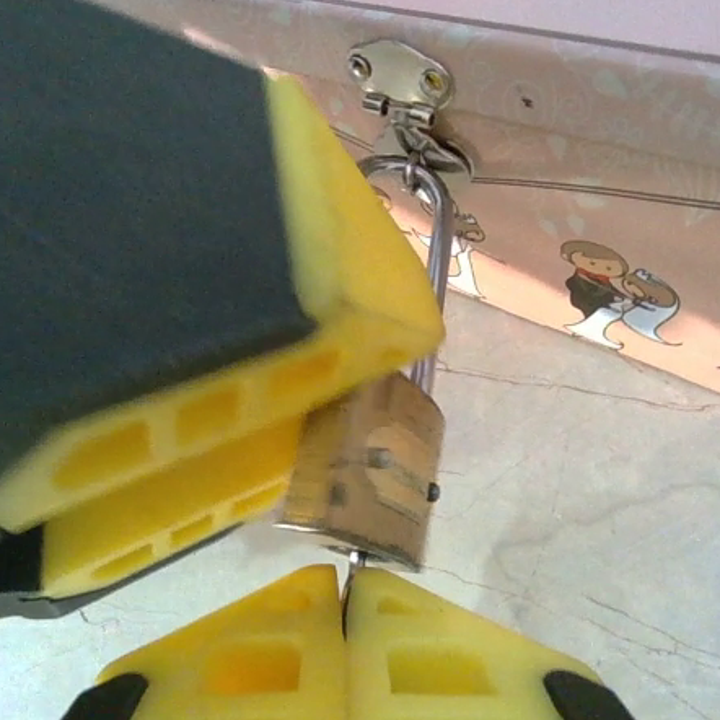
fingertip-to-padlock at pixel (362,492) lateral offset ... Right by 2 mm
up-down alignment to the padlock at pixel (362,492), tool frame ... Up by 22 mm
